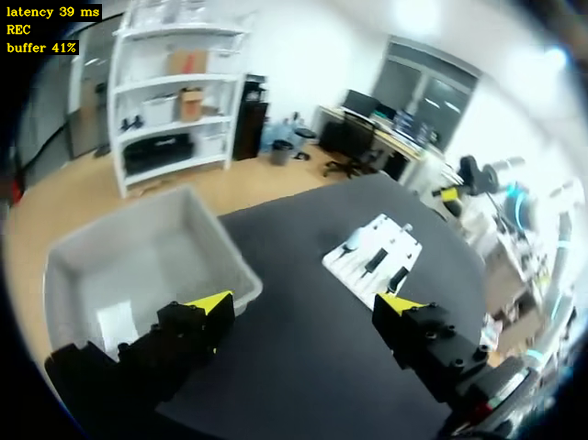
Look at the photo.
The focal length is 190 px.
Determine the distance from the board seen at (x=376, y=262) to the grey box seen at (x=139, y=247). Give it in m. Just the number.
0.5
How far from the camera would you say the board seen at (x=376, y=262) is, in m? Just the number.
0.4
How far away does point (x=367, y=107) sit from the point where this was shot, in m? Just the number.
2.4
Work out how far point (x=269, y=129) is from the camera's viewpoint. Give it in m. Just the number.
2.2
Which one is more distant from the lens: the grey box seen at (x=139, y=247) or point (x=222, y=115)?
point (x=222, y=115)
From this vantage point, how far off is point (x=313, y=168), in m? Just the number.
2.4
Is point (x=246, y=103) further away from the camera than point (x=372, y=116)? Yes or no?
No.
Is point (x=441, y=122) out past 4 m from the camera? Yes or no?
No.
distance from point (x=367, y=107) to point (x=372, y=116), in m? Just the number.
0.2
